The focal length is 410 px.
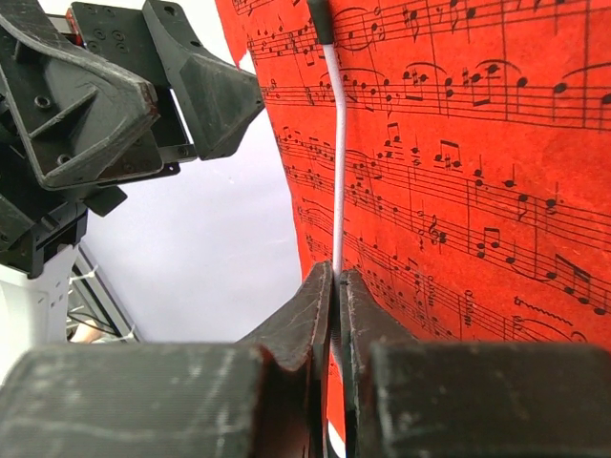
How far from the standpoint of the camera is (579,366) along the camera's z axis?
31 mm

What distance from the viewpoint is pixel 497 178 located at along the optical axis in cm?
10.4

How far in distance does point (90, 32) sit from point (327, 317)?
0.224 meters

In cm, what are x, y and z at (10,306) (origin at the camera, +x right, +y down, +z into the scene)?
(-24.8, 6.6, 36.9)

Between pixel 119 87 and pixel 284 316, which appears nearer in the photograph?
pixel 284 316

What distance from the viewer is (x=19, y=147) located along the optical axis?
310 millimetres

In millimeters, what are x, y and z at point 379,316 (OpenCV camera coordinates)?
(18, 21, 96)

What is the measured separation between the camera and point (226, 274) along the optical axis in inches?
28.89

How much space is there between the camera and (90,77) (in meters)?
0.186

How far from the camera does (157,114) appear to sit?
17.0cm

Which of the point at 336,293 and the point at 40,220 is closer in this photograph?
the point at 336,293

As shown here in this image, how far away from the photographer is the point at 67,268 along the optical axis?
0.388 meters

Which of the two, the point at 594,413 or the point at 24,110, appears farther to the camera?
the point at 24,110

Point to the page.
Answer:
[528,191]

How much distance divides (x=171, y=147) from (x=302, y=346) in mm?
208

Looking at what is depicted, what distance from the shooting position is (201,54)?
0.226m

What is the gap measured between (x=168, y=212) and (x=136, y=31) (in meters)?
0.447

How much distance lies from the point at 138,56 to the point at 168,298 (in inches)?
22.34
